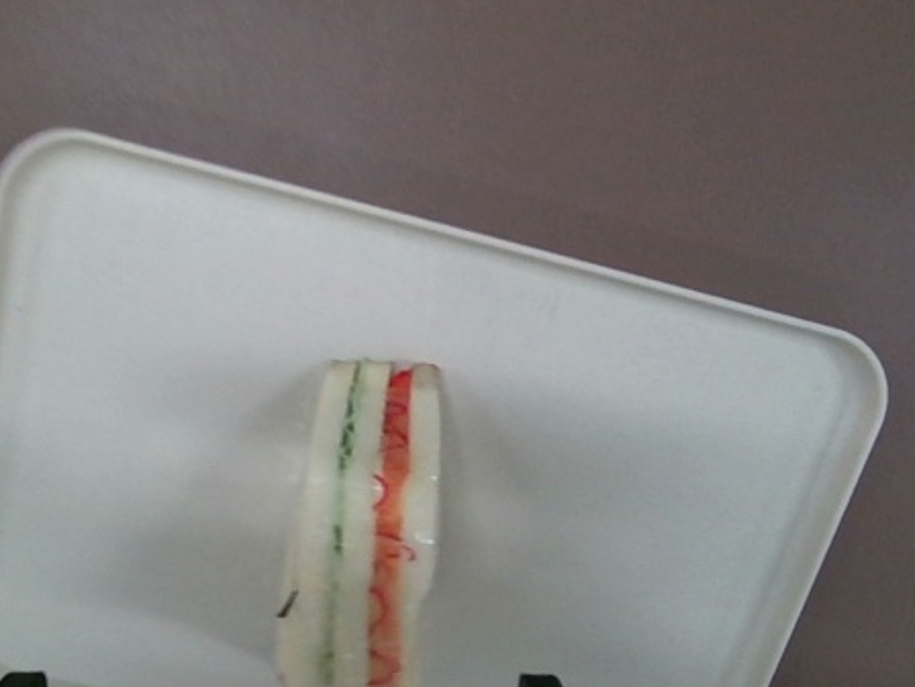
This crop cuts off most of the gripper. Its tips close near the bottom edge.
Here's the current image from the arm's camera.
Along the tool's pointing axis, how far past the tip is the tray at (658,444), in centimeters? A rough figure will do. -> Approximately 18 cm.
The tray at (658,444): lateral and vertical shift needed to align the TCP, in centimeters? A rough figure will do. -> 15 cm right, 2 cm up.
